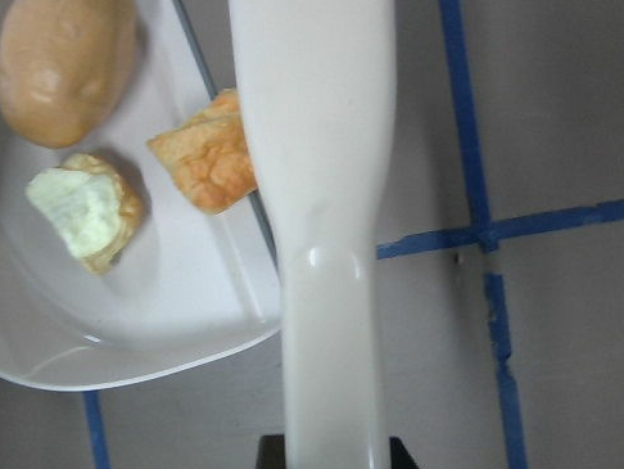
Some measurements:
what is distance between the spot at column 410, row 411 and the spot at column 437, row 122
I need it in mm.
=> 152 millimetres
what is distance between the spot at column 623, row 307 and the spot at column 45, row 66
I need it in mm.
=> 305 millimetres
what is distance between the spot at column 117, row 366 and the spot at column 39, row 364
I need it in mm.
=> 42 millimetres
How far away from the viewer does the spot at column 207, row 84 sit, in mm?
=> 312 millimetres
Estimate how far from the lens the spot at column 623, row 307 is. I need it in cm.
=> 30.5 centimetres
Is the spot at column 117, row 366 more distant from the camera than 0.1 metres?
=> yes
